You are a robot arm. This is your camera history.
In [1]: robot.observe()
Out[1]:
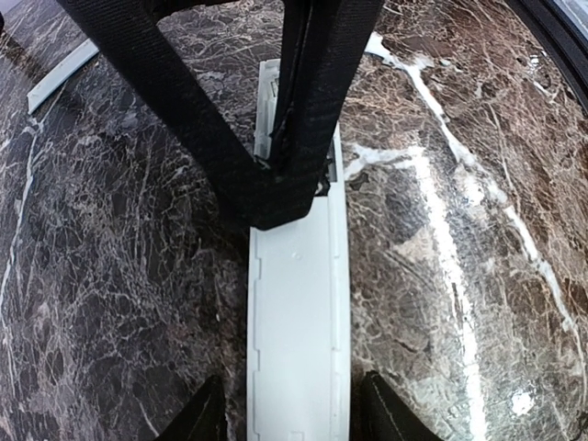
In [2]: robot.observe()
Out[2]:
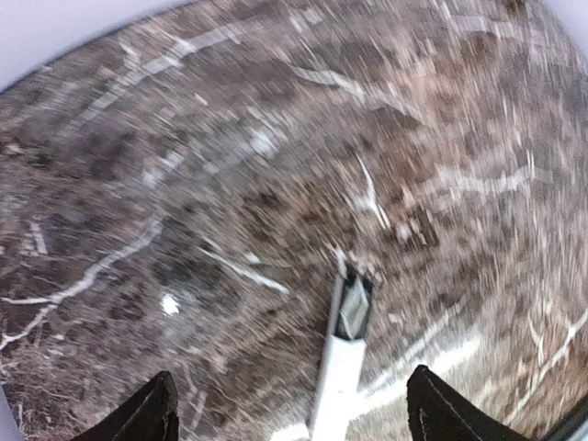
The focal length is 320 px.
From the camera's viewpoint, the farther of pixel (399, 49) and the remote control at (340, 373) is pixel (399, 49).
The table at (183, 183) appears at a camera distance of 28.8cm.
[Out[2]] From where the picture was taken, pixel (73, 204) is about 27.9cm away.
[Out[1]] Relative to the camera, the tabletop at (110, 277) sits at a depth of 12.3cm.
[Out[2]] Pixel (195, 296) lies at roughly 26.8cm from the camera.
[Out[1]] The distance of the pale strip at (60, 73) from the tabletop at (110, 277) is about 17.3cm.
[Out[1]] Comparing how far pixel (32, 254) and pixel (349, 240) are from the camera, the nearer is pixel (349, 240).
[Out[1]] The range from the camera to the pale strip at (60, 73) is 17.7cm.
